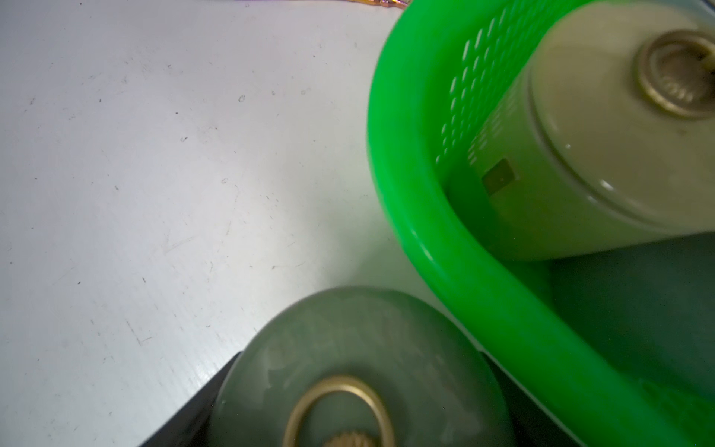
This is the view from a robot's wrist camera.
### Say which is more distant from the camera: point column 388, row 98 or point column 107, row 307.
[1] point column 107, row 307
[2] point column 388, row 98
[1]

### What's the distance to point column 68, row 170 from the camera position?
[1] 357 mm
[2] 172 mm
[2]

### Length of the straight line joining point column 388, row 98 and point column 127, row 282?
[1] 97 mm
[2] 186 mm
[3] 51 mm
[2]

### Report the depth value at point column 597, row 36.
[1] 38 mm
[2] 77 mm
[2]

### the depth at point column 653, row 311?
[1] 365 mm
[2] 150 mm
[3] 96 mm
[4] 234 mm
[3]

